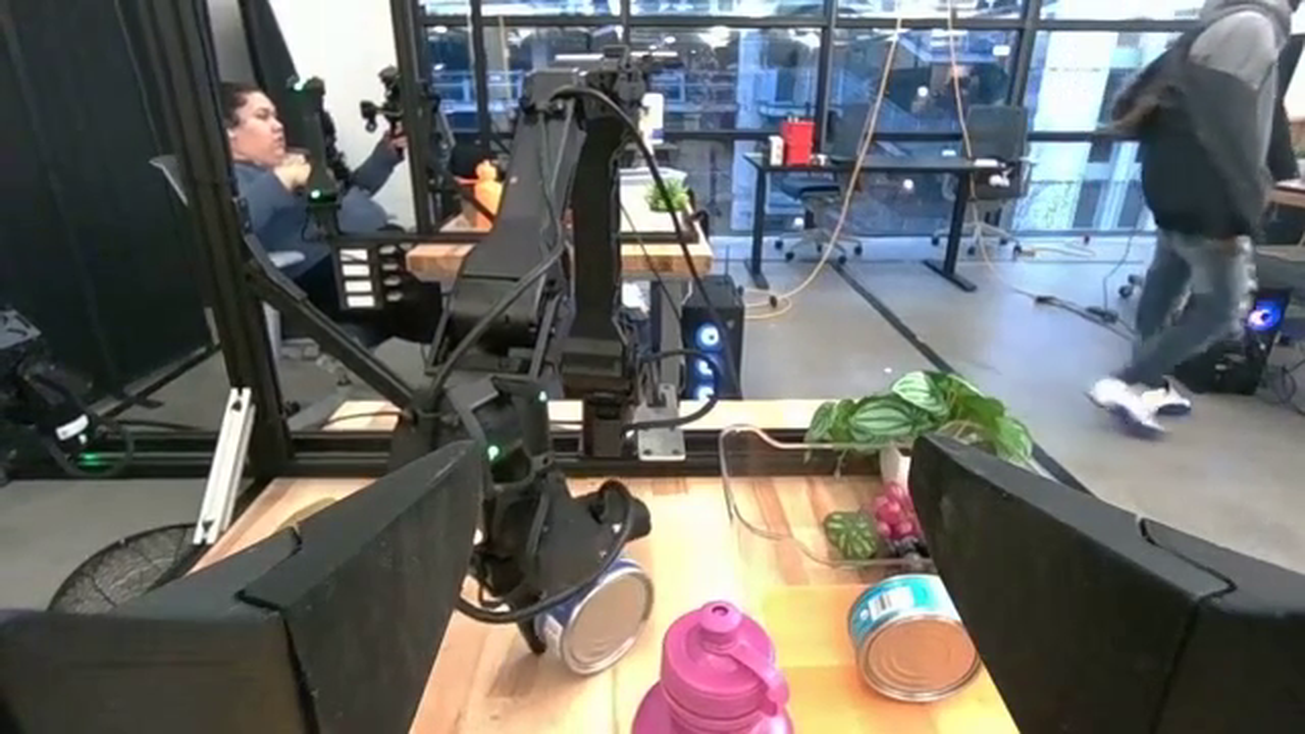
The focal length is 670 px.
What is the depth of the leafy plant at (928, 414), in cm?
64.3
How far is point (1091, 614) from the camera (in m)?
0.070
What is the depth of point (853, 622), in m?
0.449
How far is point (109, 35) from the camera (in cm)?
265.3
